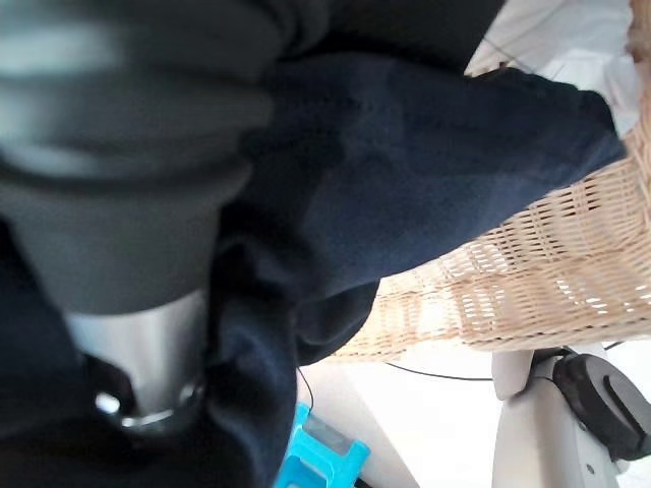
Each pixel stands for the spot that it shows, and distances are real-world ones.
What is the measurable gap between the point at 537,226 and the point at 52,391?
304 mm

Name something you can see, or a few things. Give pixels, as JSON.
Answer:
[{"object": "smooth silver cylinder", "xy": [137, 341]}]

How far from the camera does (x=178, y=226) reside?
0.205 ft

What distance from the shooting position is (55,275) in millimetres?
65

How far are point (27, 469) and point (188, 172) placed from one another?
2.82 inches

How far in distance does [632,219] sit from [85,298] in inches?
13.08

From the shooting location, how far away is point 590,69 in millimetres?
204

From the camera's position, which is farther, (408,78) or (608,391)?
(608,391)

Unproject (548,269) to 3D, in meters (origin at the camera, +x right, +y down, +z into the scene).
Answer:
(0.197, 0.009, 0.266)

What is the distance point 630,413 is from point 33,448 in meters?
0.381

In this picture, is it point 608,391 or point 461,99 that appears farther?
point 608,391

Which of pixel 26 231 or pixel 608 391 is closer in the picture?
pixel 26 231

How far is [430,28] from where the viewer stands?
0.249ft

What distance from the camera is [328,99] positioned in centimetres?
8.4

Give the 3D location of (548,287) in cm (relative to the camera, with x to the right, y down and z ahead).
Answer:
(19.3, 2.2, 26.1)

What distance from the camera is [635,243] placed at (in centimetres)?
24.0

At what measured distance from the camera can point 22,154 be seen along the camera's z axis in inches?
2.15

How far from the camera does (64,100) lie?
0.051 m
